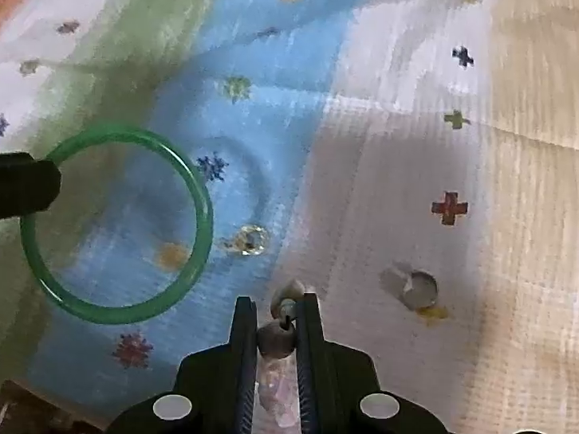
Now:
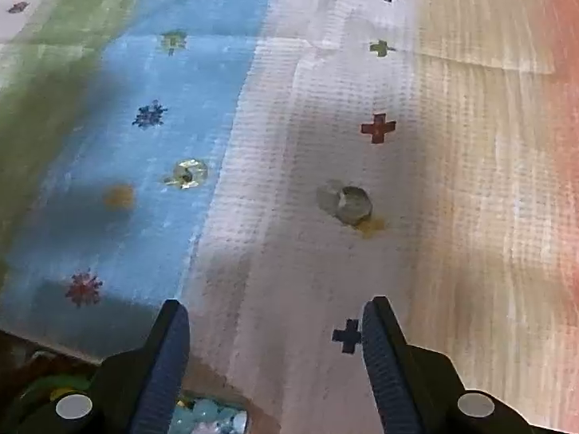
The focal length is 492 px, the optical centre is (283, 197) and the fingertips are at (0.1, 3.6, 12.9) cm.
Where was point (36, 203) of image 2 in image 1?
[82, 252]
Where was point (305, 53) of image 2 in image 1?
[376, 117]
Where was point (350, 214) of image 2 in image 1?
[416, 300]
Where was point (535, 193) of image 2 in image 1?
out of view
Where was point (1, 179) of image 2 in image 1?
[44, 220]
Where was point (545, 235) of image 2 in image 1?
out of view
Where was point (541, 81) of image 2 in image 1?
out of view
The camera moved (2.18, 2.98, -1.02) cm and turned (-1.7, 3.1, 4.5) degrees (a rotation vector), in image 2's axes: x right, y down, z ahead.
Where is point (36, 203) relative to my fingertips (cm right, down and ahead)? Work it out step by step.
In image 1: (82, 252)
Lens distortion: too large to triangulate
Depth ≈ 27.4 cm
Right of the camera ≈ -15.1 cm
Down from the camera ≈ 0.4 cm
From the fingertips = (right, down, depth) − fingertips = (-15.1, 0.4, 27.4) − (0.1, 3.6, 12.9) = (-15.2, -3.2, 14.5) cm
Between the fingers? no
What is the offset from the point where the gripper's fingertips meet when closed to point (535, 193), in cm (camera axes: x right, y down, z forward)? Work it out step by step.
In image 1: out of view, so can't triangulate
Depth ≈ 23.9 cm
Right of the camera ≈ 13.5 cm
Down from the camera ≈ -0.2 cm
From the fingertips = (right, down, depth) − fingertips = (13.5, -0.2, 23.9) − (0.1, 3.6, 12.9) = (13.4, -3.8, 11.0) cm
Between the fingers? no
